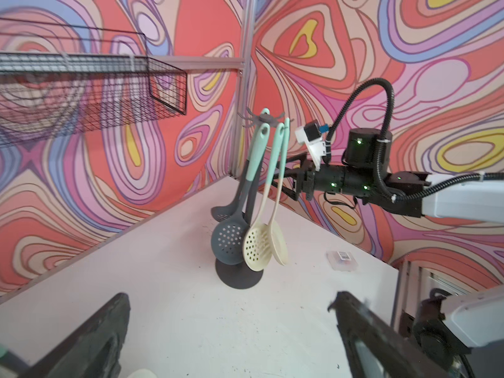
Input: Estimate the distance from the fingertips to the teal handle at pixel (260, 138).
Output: 11.7 in.
